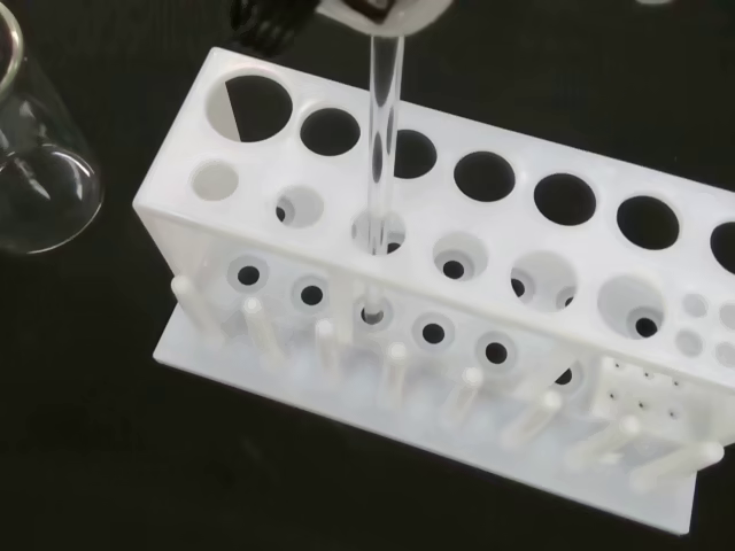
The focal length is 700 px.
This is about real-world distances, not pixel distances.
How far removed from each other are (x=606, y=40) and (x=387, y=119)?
0.245 m

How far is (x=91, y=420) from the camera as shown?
0.292 meters

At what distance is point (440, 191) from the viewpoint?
24.1 centimetres

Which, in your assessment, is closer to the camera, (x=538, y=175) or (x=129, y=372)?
(x=538, y=175)

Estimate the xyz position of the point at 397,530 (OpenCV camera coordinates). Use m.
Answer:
(0.011, 0.101, 0.279)

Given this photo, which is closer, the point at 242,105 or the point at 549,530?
the point at 549,530

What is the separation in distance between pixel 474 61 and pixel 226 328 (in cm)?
19.3

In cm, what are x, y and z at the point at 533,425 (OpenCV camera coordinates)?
(5.8, 5.4, 25.3)

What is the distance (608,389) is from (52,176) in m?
0.247

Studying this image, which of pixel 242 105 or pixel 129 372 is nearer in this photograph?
pixel 129 372

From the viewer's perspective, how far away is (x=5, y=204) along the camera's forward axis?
0.947 ft

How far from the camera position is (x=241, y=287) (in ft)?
1.033

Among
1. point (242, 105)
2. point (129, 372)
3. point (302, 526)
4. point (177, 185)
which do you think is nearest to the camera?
point (177, 185)

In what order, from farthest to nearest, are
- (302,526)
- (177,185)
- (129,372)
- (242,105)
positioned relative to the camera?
1. (242,105)
2. (129,372)
3. (302,526)
4. (177,185)

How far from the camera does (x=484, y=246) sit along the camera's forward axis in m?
0.234

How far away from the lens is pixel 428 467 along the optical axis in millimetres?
289

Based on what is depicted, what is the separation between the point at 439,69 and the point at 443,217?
0.160m

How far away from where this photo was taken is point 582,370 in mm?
301

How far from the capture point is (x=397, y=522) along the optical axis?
281 mm

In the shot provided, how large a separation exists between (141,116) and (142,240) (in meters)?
0.069

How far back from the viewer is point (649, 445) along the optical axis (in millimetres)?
284

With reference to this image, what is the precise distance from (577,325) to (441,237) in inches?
2.04

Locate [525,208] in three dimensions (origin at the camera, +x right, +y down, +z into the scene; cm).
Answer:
(5.2, -2.3, 23.9)
